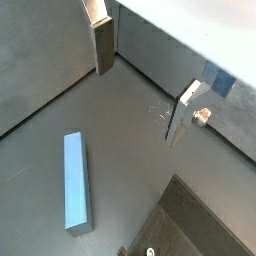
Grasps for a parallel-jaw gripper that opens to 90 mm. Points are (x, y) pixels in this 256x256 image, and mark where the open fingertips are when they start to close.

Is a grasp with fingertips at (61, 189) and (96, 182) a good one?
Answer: Yes

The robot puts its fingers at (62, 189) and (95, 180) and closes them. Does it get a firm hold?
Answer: Yes

